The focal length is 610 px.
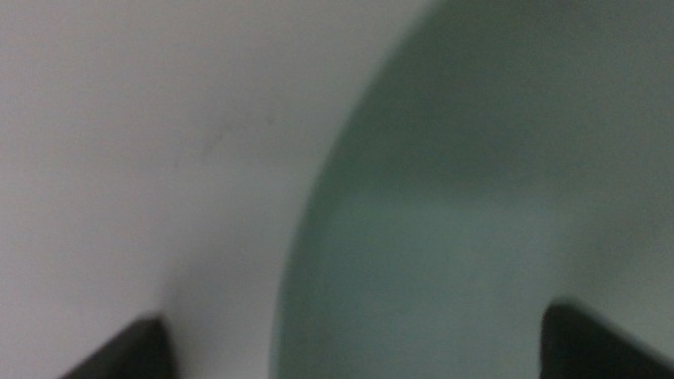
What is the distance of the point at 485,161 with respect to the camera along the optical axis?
114 mm

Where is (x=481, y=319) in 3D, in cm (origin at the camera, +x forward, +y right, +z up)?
(11.5, 2.8, -2.5)

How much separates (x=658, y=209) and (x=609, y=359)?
0.042 m

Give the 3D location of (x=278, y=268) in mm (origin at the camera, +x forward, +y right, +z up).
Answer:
(111, -11, -14)

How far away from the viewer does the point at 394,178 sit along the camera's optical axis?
111 mm

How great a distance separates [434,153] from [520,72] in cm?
2.2

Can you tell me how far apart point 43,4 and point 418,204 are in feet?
0.241

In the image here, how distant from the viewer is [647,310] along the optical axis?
12.0 cm

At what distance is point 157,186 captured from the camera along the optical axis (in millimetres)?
108

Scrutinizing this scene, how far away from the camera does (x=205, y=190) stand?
0.109 m

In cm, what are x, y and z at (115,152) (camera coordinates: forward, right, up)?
(10.7, -3.9, 0.7)

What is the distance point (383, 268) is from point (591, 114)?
0.050m

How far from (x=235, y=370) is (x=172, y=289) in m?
0.019

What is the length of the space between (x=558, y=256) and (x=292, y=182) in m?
0.053

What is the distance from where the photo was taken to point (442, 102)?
0.365ft

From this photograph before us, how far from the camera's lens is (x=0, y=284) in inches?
4.18

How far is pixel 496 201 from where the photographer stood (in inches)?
4.51

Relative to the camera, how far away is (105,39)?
106mm
